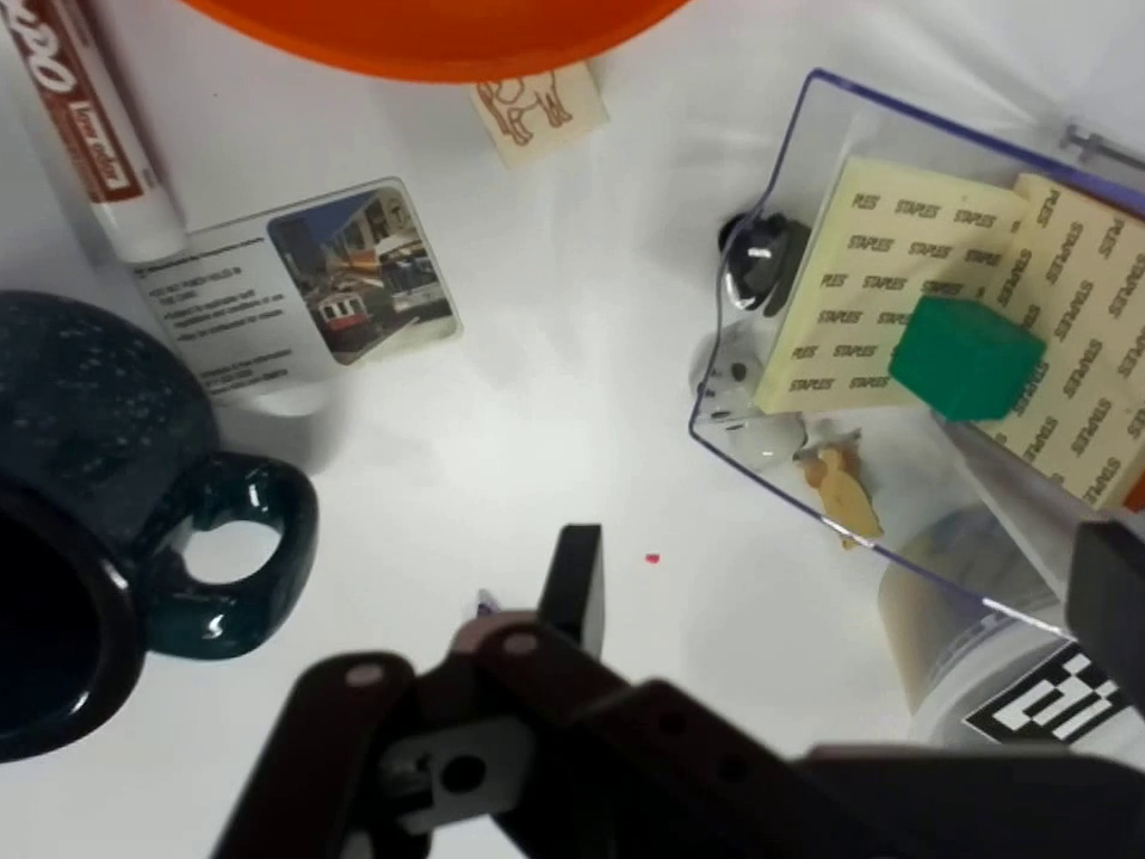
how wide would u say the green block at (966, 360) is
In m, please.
About 0.043 m.
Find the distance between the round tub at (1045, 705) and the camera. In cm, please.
About 32.5 cm.
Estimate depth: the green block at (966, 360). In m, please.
About 0.270 m.
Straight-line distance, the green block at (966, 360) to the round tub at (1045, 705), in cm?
About 14.4 cm.
